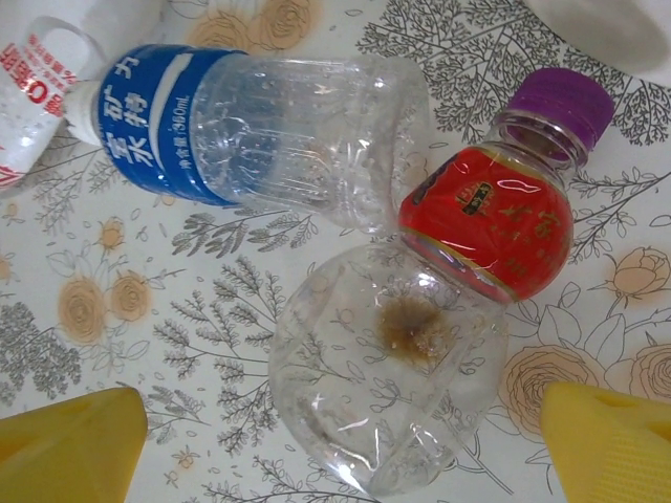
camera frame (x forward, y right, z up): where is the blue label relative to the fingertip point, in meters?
[0.053, -0.070, 0.094]
